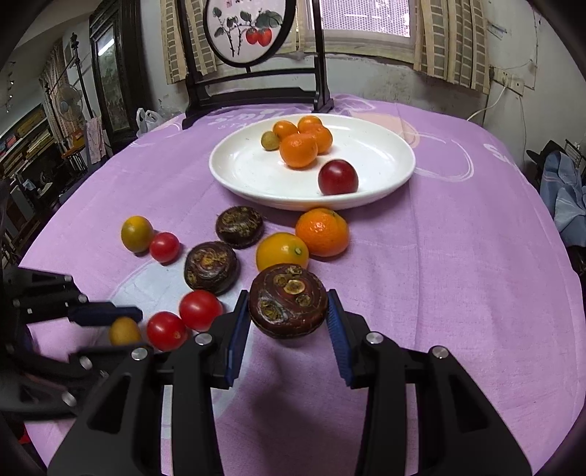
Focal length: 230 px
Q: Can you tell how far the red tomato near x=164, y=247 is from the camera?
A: Approximately 183 millimetres.
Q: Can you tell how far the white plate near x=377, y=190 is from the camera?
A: 178 millimetres.
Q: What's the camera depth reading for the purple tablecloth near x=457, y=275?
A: About 150 millimetres.
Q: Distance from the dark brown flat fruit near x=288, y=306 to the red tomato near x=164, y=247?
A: It comes to 140 millimetres.
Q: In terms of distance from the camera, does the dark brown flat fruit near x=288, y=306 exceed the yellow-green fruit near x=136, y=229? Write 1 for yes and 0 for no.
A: 0
